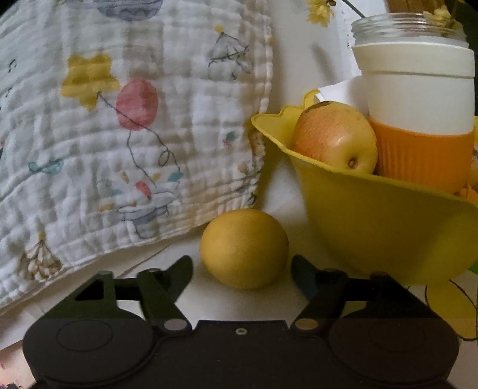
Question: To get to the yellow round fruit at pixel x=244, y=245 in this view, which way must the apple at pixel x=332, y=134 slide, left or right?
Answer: left

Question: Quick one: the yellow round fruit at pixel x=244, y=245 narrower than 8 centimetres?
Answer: Yes.

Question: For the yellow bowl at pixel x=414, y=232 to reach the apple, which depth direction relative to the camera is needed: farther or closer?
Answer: farther

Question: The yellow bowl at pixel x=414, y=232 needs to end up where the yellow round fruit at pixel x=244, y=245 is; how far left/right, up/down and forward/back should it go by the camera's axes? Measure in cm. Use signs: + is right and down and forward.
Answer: (-6.7, 1.3, 6.6)

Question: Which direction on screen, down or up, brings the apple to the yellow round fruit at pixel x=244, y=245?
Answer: down

